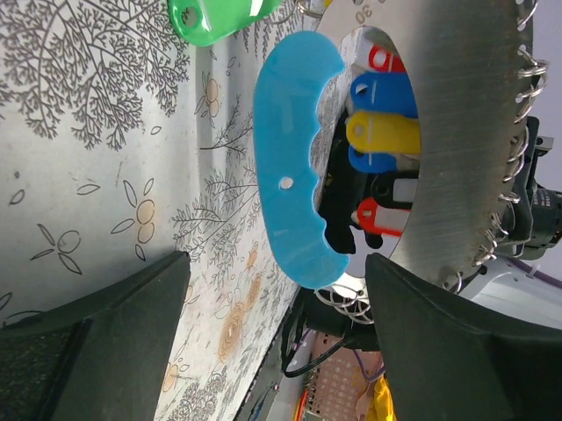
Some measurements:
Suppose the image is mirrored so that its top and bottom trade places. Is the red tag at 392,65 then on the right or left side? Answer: right
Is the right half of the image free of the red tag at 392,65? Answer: no
